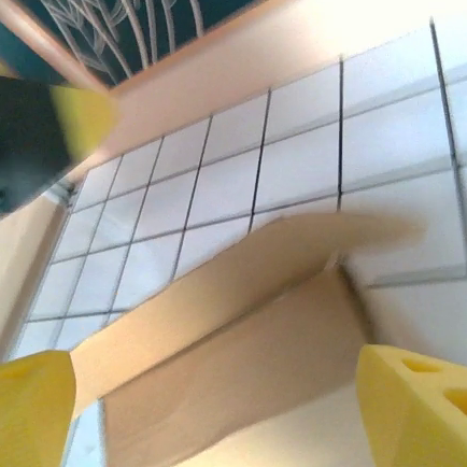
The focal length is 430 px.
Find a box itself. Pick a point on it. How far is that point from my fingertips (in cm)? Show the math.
Where the fingertips would meet: pixel (213, 370), depth ≈ 9.3 cm
Box itself: pixel (229, 370), depth ≈ 18.6 cm
Forward = object depth - fingertip depth = 18.6 - 9.3 = 9.3 cm
Right of the fingertips ≈ 0.9 cm
Down from the fingertips ≈ 3.5 cm
Straight-line distance = √(forward² + right² + down²) = √(9.3² + 0.9² + 3.5²) = 10.0 cm
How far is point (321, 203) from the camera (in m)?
0.411
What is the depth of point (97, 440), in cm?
42.9
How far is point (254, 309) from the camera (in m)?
0.190
